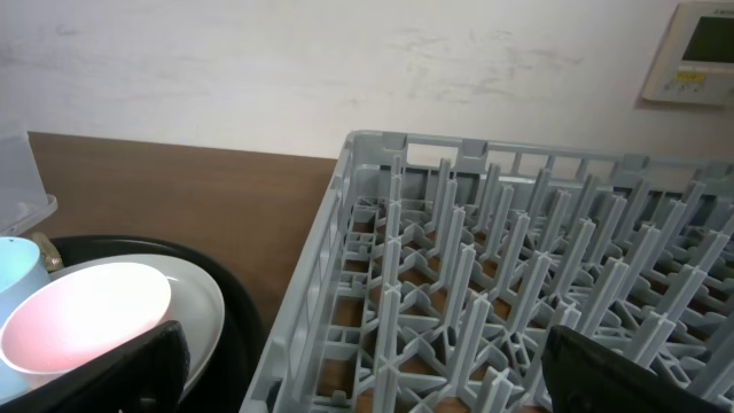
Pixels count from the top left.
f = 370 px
gripper pushed 7 centimeters where it points... still short of the blue cup seen at x=24, y=274?
yes
Work out how far left or right the blue cup seen at x=24, y=274 is from the claw. Use a full sentence.
For the fingers to line up with the blue cup seen at x=24, y=274, the hand should shift 20.3 centimeters left.
